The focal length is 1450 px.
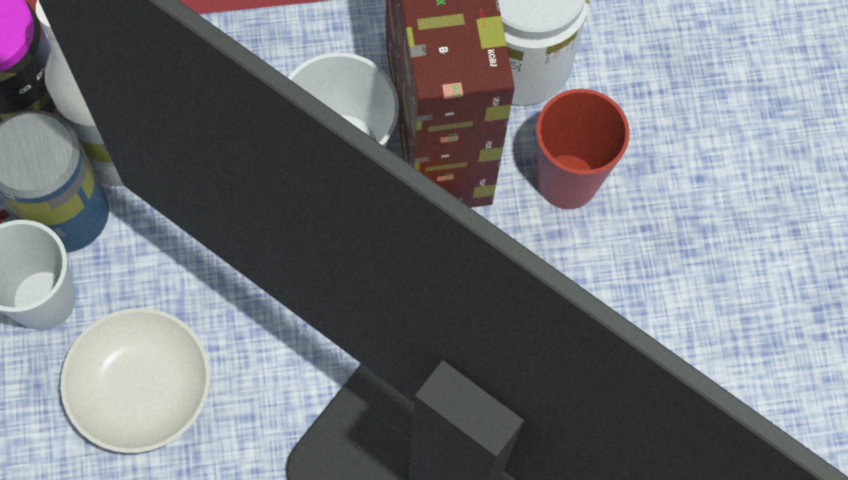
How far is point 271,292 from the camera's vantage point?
0.952 meters

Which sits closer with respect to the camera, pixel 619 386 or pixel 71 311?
pixel 619 386

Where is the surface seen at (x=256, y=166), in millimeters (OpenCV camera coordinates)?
(-84, -37, 729)

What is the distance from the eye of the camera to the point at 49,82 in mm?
989

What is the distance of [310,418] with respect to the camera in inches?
41.90

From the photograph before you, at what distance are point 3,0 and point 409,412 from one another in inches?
16.18

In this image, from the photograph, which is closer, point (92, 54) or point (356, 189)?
point (356, 189)

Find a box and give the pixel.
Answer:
[451, 91]

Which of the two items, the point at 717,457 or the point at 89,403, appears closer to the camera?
the point at 717,457

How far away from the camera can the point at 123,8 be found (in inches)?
26.03

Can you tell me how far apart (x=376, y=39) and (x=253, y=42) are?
99 mm

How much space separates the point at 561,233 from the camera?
1.118 meters

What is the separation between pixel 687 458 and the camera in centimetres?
65.2

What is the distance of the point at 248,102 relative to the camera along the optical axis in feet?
2.139

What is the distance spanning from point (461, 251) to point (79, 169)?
1.525 ft

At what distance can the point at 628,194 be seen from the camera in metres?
1.130

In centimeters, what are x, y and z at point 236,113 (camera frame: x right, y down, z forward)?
(-8.8, -5.9, 67.8)

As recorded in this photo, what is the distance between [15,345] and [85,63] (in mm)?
360
